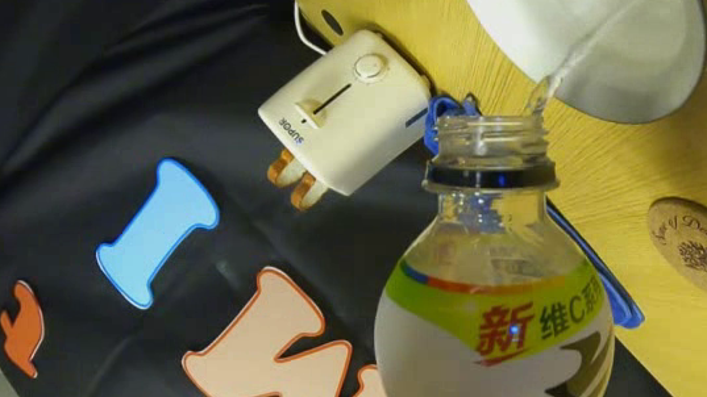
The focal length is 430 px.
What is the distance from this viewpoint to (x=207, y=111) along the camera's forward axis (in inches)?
30.66

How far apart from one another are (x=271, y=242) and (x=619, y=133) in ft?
2.067

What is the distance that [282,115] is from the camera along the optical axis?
1.485 ft

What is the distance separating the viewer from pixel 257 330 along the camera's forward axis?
0.719 m

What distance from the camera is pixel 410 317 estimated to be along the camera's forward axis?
0.084 m

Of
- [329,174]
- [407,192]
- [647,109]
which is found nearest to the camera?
[647,109]

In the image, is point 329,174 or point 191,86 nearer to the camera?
point 329,174

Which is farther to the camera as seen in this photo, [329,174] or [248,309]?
[248,309]

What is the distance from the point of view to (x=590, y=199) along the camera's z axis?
11.68 inches

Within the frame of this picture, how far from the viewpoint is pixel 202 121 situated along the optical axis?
30.60 inches

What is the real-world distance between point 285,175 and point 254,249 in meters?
0.265

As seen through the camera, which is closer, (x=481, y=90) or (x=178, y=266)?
(x=481, y=90)

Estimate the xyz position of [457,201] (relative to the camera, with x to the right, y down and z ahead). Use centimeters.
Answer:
(2.2, 0.1, 8.7)

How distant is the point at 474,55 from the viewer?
1.031 feet

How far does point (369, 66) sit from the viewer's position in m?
0.434

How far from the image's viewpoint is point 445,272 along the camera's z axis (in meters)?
0.083

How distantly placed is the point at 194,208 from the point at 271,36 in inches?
15.59

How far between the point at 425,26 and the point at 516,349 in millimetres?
351

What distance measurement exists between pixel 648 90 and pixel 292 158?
1.528ft

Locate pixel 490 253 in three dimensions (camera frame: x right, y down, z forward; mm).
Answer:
(27, 12, 81)

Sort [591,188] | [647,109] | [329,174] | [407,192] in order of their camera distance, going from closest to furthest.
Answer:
[647,109], [591,188], [329,174], [407,192]

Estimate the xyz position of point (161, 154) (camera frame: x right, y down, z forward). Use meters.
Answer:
(-0.398, -0.109, 0.791)
